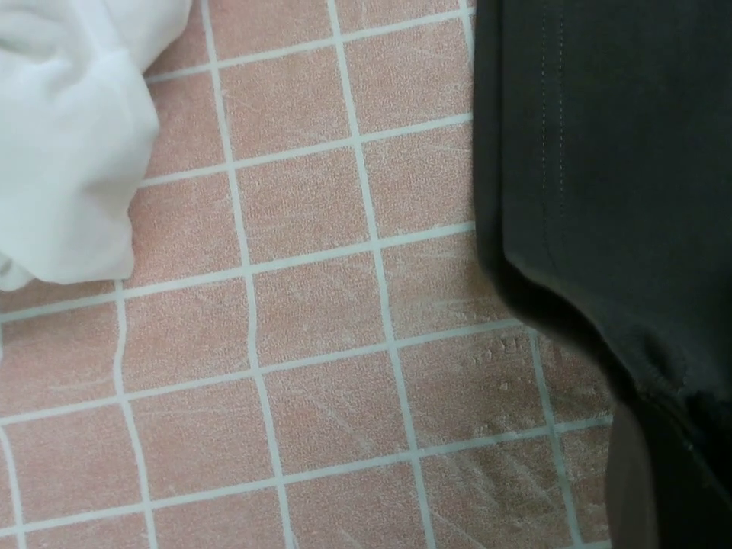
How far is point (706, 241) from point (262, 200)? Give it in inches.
The straight-line distance between point (706, 241) and point (262, 200) is 6.2 inches.
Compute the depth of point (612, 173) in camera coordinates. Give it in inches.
Point (612, 173) appears at a camera distance of 9.4 inches.
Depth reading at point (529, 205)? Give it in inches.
Looking through the camera, point (529, 205) is about 9.4 inches away.
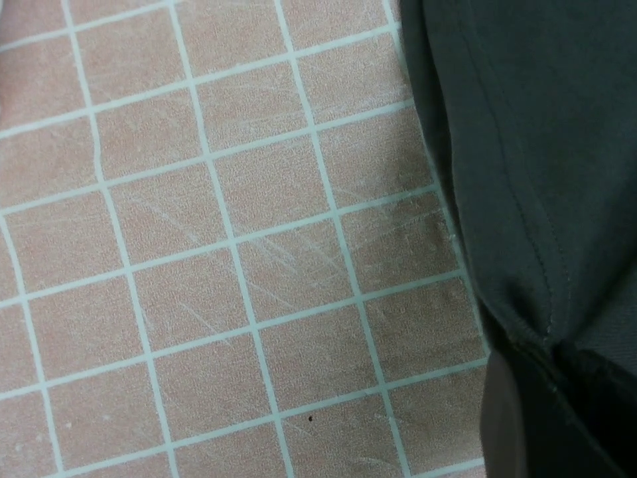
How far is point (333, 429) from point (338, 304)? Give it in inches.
The straight-line distance between point (333, 429) and point (338, 304) is 2.1 inches.
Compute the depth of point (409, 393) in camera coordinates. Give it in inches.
Point (409, 393) appears at a camera distance of 10.2 inches.
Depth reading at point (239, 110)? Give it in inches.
Looking through the camera, point (239, 110) is about 10.8 inches away.
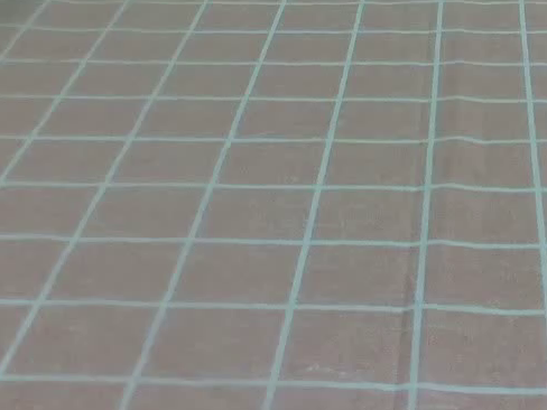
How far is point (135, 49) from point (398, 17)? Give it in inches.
The straight-line distance between point (135, 49) and point (398, 17) is 5.9 inches.
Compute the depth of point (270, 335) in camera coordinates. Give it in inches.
Point (270, 335) appears at a camera distance of 14.9 inches.
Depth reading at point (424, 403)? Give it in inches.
Looking through the camera, point (424, 403) is about 13.4 inches away.
